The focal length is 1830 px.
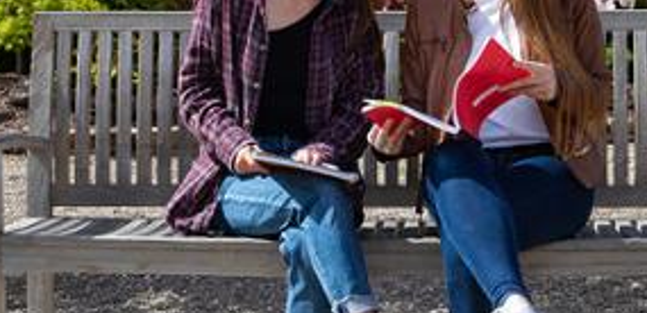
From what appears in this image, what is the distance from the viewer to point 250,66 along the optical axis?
15.2ft

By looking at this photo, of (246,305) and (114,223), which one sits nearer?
(114,223)

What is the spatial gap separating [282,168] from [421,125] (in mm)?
373

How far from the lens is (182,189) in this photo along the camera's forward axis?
4642 mm

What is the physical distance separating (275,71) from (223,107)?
0.53 ft

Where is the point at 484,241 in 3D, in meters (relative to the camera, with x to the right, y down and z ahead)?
(0.37, 0.20, 4.19)

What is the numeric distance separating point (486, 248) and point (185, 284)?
2.80m

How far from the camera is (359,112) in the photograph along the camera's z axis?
4.63 meters

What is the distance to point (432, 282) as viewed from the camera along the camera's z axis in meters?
6.88

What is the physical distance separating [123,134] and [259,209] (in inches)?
37.1

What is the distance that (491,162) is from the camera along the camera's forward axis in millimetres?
4437

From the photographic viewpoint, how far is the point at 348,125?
4614 millimetres

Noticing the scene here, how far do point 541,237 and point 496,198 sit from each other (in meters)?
0.18

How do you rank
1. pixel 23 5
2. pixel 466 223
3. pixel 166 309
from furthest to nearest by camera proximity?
pixel 23 5, pixel 166 309, pixel 466 223

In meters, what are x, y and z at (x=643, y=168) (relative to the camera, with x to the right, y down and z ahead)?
(0.90, 0.04, 5.12)

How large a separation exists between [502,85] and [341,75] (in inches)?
20.1

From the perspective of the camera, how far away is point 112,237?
4.54 meters

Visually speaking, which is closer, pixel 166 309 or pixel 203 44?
pixel 203 44

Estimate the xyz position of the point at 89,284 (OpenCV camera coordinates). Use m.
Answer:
(-0.87, 0.48, 6.83)

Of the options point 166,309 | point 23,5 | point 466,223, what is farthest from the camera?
point 23,5

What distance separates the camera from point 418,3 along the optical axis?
464cm

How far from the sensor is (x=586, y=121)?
4.46 meters

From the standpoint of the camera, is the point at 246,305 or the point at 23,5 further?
the point at 23,5
